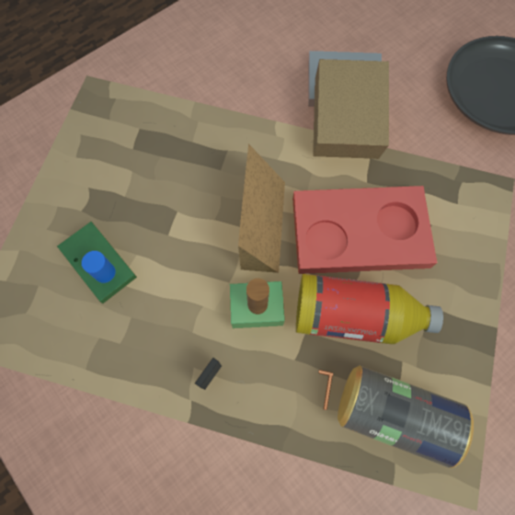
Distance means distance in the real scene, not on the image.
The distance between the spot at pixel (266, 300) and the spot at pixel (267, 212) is 128 mm.
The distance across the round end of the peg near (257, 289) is 23 mm.
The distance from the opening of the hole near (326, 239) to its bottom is 7 mm.
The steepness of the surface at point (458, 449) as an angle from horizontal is 27°.
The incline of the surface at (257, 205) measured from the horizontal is 61°.
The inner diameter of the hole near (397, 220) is 51 mm.
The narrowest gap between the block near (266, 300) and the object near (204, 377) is 43 mm.
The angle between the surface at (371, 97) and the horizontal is 12°.
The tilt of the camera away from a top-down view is 19°.
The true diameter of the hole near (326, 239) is 51 mm.
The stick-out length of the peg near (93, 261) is 41 mm.
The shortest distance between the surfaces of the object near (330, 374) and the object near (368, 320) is 41 mm.
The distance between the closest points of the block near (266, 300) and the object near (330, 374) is 65 mm.
